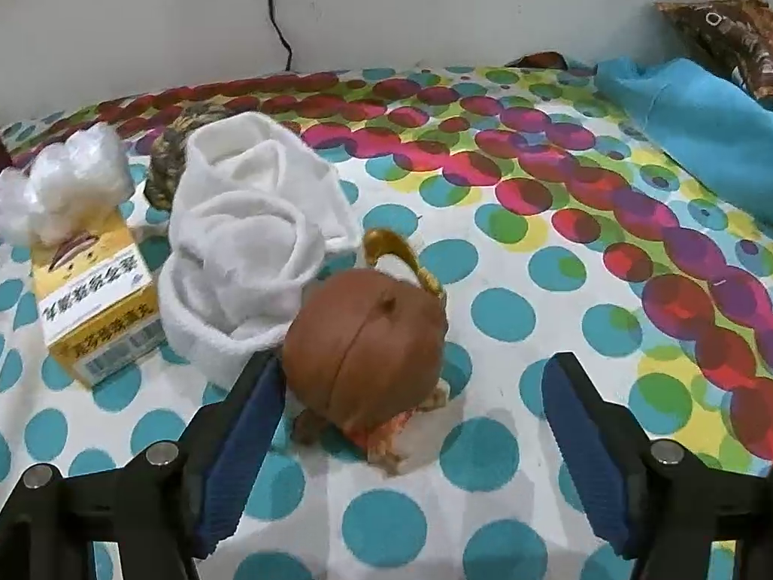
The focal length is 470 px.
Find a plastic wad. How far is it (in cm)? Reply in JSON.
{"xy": [62, 184], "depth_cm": 13.7}
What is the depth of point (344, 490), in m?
0.121
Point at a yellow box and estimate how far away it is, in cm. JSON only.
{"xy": [94, 305], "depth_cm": 13.3}
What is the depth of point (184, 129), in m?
0.172
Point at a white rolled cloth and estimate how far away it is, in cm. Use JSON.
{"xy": [245, 247], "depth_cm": 11.1}
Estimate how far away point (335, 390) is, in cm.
9.9
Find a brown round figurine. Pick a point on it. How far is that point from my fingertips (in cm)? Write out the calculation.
Where the fingertips would meet: pixel (415, 384), depth ≈ 12.9 cm
Brown round figurine: pixel (365, 349), depth ≈ 9.7 cm
Ahead = object depth − fingertip depth = 9.7 − 12.9 = -3.2 cm
Right of the fingertips ≈ -1.1 cm
Down from the fingertips ≈ -1.7 cm
Straight-line distance = √(ahead² + right² + down²) = √((-3.2)² + (-1.1)² + (-1.7)²) = 3.8 cm
